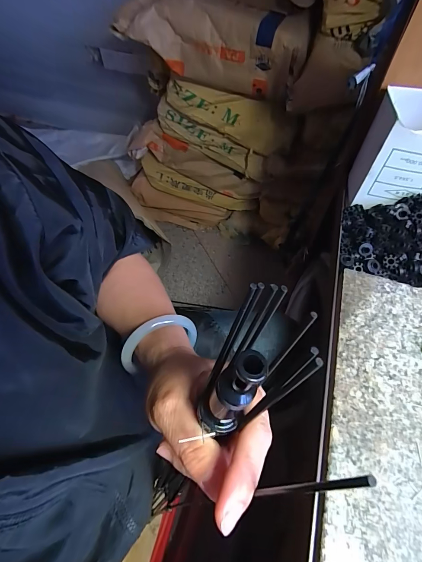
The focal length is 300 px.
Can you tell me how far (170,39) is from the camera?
2.612 ft

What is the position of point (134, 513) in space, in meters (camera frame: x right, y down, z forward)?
(-0.076, 0.235, 0.337)

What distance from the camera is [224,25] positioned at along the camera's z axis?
0.734 meters

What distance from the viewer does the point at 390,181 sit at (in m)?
0.401

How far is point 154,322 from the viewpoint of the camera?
0.885 feet

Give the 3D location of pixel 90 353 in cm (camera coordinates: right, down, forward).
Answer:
(-10.2, 5.9, 26.9)

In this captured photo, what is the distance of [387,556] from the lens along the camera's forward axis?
0.248 metres

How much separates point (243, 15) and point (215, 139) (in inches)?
14.70

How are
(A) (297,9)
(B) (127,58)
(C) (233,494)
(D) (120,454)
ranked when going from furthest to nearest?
(B) (127,58) → (A) (297,9) → (D) (120,454) → (C) (233,494)

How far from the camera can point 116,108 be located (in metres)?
1.702

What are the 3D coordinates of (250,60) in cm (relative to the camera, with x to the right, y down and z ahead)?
(11.0, -60.4, 75.4)

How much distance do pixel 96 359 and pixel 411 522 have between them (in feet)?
0.975

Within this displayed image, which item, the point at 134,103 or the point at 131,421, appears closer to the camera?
the point at 131,421

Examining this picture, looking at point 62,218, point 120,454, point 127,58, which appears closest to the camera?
point 62,218

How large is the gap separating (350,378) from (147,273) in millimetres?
247

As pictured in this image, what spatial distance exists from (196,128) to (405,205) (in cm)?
85.3

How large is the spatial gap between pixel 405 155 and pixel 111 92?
1.746 metres

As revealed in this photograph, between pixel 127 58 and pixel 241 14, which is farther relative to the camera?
pixel 127 58

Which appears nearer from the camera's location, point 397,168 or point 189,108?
point 397,168

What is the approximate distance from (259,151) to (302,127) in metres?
0.178

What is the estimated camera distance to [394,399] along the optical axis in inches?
11.99

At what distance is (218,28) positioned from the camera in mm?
741

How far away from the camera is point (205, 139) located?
1.062 metres
